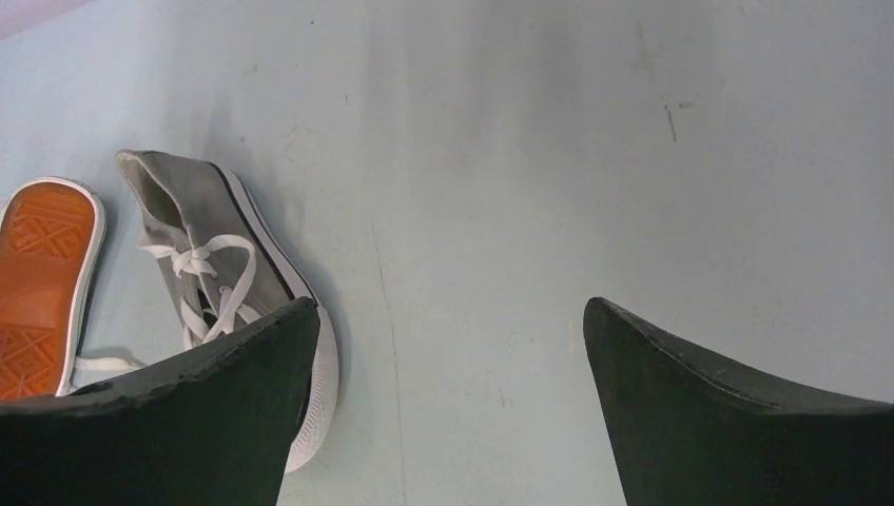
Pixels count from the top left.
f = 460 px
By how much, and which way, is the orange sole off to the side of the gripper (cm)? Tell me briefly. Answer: About 33.0cm left, I think.
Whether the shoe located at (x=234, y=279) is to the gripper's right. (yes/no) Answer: no
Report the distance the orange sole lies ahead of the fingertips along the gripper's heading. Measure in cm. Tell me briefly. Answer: Something like 17.9cm.
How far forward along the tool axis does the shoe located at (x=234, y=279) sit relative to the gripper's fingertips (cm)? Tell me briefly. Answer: 8.9cm more.
